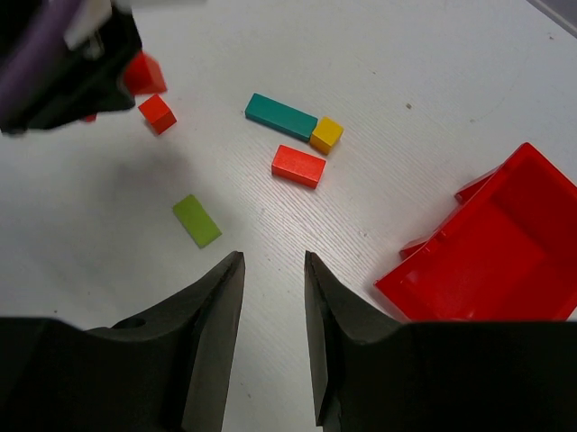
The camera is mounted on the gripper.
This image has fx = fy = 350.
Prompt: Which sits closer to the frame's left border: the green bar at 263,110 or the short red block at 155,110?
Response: the short red block

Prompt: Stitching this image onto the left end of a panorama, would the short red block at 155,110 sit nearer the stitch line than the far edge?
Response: no

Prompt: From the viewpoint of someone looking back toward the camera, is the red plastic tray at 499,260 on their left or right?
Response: left

